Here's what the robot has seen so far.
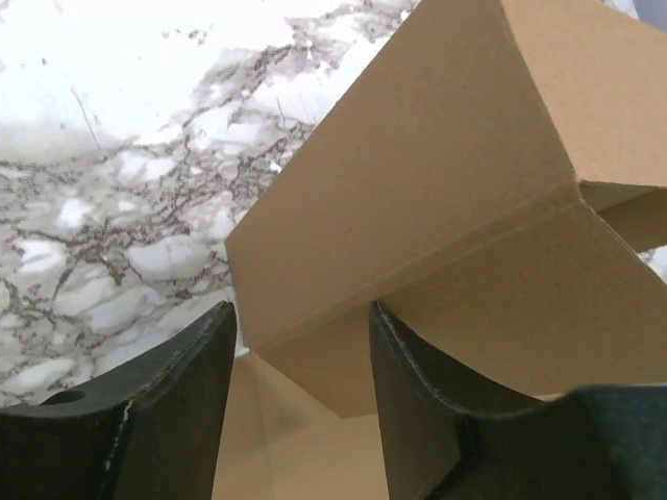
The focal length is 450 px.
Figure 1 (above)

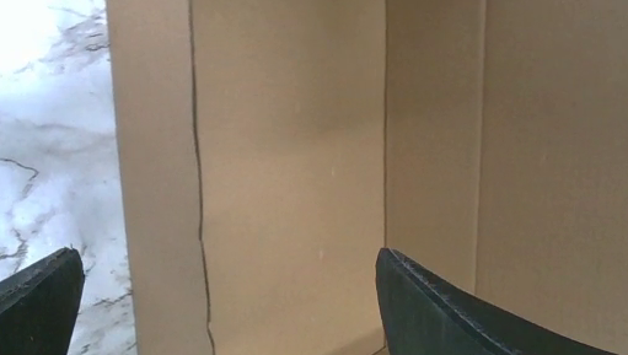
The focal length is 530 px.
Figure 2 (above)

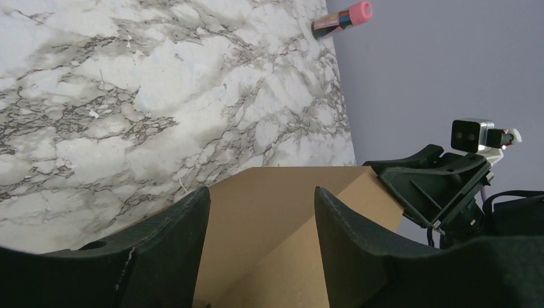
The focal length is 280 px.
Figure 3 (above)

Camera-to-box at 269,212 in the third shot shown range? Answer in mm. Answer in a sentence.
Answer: Judging by eye, the box at 269,212 in the third shot shown is 232mm from the camera.
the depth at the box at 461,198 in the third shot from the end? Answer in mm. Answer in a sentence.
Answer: The depth of the box at 461,198 in the third shot from the end is 110mm.
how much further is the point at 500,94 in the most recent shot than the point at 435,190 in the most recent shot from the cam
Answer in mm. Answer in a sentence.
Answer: Compared with the point at 435,190 in the most recent shot, the point at 500,94 in the most recent shot is farther from the lens by 306mm.
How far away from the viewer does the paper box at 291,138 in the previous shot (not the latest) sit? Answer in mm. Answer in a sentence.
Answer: From where the picture was taken, the paper box at 291,138 in the previous shot (not the latest) is about 280mm away.
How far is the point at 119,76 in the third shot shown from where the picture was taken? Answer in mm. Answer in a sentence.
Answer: The point at 119,76 in the third shot shown sits 281mm from the camera.
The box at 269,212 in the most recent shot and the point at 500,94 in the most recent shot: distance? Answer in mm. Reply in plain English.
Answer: Straight-line distance, the box at 269,212 in the most recent shot to the point at 500,94 in the most recent shot: 658mm.
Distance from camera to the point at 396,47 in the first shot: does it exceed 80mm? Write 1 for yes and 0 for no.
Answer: 1
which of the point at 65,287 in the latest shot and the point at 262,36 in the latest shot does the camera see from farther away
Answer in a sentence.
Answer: Between the point at 65,287 in the latest shot and the point at 262,36 in the latest shot, the greater distance from the camera belongs to the point at 262,36 in the latest shot.
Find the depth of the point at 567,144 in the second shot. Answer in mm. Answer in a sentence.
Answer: The range from the camera to the point at 567,144 in the second shot is 267mm.
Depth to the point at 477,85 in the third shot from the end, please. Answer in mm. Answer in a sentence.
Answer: Seen from the camera, the point at 477,85 in the third shot from the end lies at a depth of 108mm.
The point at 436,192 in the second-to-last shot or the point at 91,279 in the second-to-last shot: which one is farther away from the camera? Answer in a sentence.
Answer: Measured from the camera, the farther of the point at 436,192 in the second-to-last shot and the point at 91,279 in the second-to-last shot is the point at 436,192 in the second-to-last shot.
